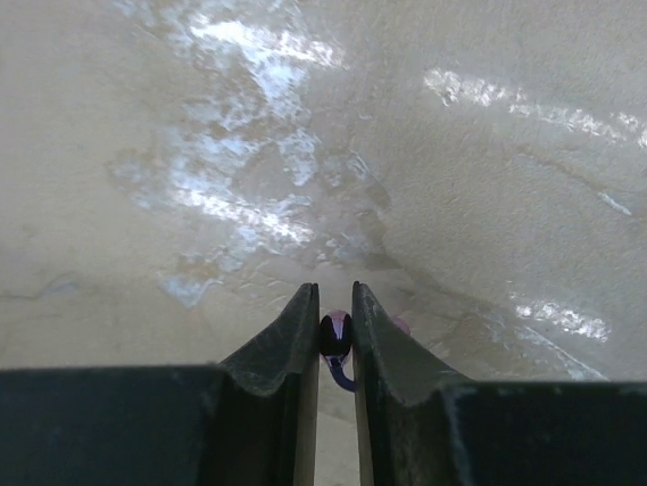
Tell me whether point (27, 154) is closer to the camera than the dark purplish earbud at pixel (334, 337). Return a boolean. false
